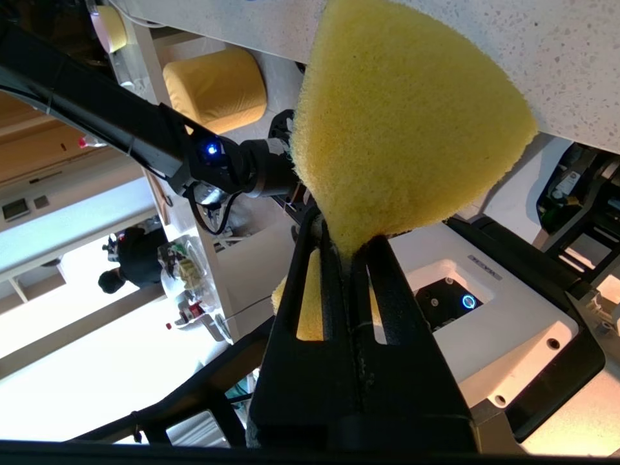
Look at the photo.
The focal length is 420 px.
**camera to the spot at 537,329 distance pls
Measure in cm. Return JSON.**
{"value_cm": 38.3}

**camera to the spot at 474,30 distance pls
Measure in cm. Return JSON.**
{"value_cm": 33.8}

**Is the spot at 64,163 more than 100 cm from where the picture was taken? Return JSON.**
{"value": true}

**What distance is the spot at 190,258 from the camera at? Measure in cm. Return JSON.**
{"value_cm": 173.9}

